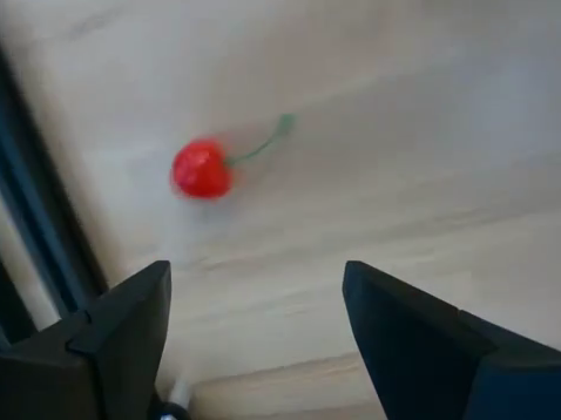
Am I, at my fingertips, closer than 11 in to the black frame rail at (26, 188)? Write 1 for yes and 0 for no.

1

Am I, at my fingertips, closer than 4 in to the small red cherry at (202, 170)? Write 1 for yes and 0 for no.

1

